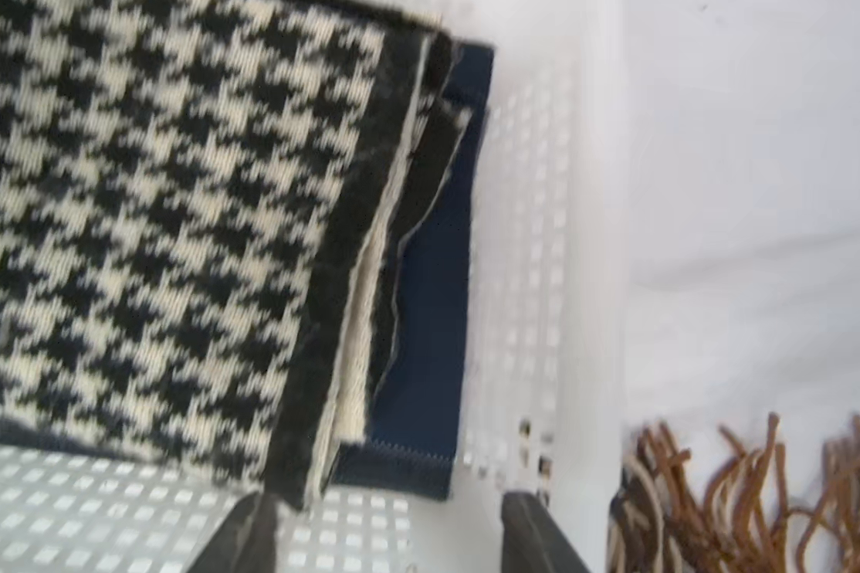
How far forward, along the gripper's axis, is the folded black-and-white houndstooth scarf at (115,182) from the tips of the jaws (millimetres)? 135 mm.
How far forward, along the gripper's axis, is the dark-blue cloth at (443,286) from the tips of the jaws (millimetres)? 158 mm.
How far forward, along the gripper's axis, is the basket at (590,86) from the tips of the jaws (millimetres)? 138 mm.
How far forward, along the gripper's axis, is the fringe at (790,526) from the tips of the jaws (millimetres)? 112 mm.
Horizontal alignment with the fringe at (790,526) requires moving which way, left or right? Looks like right.
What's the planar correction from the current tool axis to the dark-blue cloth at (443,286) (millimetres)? Move 23 mm to the right and 54 mm down.
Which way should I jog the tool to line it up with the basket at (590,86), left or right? My answer: right.
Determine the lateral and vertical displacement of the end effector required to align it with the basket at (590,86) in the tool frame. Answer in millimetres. In the end effector's frame, pointing the fingers straight at the basket at (590,86) calls for a shift of 73 mm to the right and 44 mm up.
